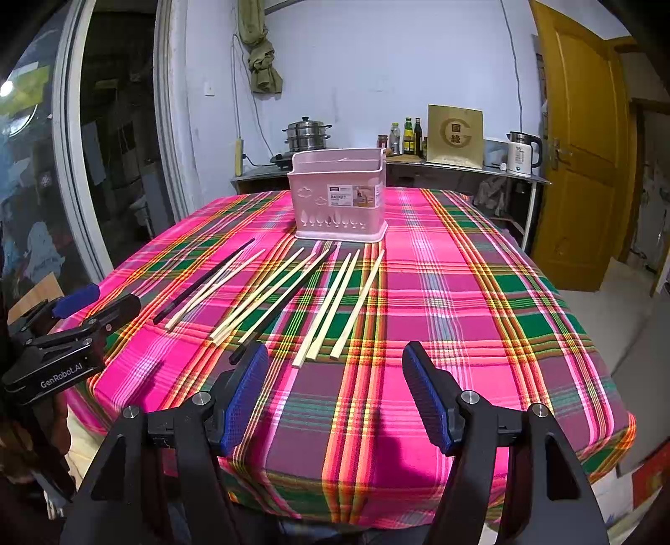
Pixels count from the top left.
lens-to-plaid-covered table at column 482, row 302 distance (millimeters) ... 245
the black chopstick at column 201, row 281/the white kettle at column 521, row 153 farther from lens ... white kettle
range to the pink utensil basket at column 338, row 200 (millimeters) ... 373
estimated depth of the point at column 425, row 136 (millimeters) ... 1403
